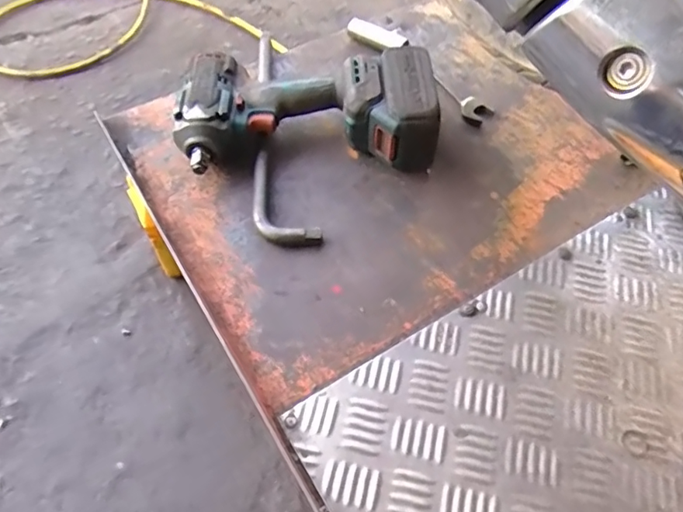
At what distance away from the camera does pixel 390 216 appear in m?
0.517

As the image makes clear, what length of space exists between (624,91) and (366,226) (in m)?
0.315

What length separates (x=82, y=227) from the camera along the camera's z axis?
3.236 ft

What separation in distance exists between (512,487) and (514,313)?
14.3cm

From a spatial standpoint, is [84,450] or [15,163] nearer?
[84,450]

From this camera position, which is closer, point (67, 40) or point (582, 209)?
point (582, 209)

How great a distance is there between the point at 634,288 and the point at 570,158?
0.525 feet

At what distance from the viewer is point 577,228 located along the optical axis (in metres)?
0.516

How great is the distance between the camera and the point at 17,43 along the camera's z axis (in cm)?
128.6

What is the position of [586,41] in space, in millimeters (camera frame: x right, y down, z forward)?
(98, -86, 211)

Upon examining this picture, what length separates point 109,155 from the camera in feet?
3.664

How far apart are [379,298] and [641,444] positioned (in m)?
0.233

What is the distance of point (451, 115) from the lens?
1.965ft

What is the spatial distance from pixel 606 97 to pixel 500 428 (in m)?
0.278

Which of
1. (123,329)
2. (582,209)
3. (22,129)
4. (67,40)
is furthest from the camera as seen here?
(67,40)

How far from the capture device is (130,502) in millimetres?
743

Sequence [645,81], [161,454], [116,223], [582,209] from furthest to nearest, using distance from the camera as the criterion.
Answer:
[116,223] > [161,454] > [582,209] > [645,81]

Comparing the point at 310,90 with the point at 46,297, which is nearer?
the point at 310,90

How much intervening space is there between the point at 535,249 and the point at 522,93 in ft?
0.723

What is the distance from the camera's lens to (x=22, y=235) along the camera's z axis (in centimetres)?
99.3

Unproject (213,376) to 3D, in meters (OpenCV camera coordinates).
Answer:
(-0.204, 0.193, 0.845)

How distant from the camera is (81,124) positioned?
3.785 ft

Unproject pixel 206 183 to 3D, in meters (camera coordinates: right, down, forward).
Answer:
(-0.136, -0.073, 0.532)
